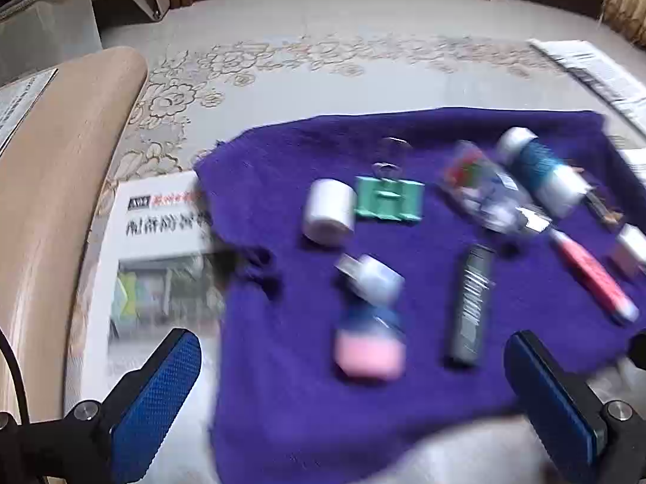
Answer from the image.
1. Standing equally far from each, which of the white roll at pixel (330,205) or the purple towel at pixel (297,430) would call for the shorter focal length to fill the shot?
the purple towel
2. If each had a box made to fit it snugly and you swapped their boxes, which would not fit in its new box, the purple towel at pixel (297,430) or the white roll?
the purple towel
